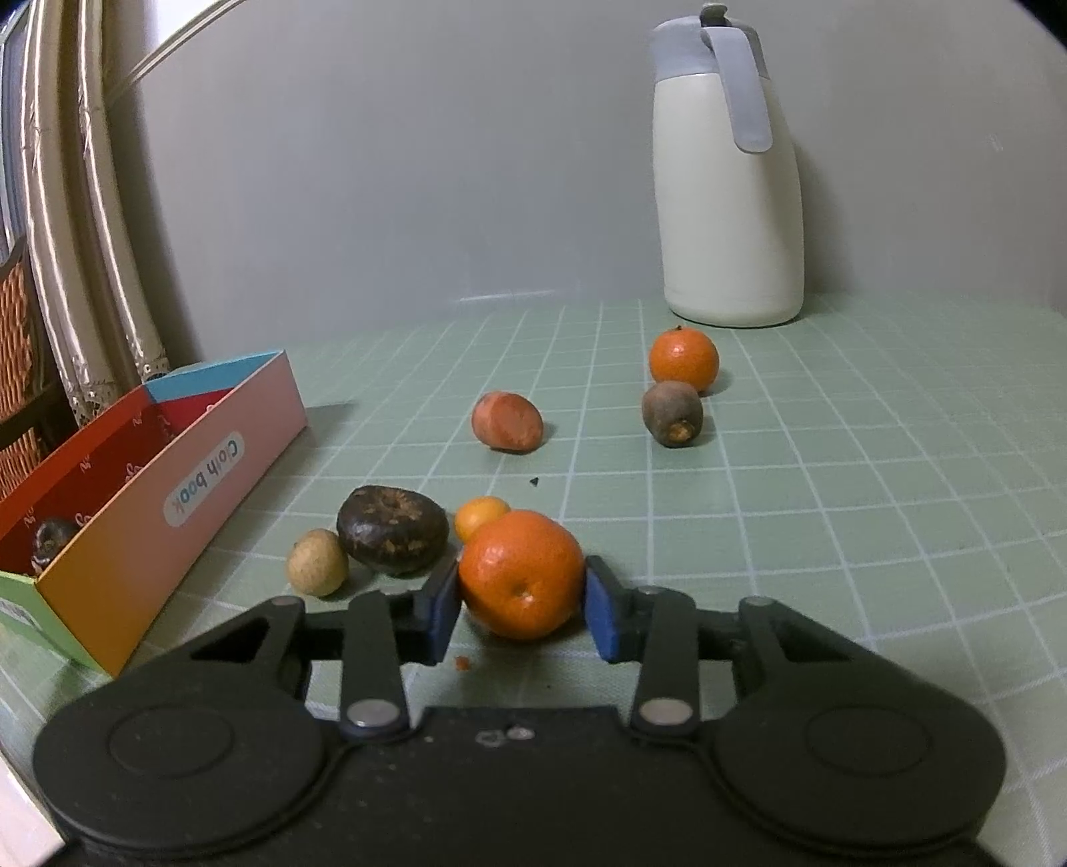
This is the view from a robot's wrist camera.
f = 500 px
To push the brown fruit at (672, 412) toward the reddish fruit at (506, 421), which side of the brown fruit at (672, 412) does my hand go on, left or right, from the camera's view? Right
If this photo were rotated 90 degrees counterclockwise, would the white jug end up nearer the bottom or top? Top
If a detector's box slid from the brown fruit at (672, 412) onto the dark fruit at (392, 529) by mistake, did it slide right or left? Left
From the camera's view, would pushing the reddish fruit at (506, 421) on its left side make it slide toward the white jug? Yes
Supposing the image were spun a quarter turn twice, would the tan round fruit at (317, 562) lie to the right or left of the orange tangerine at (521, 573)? Right
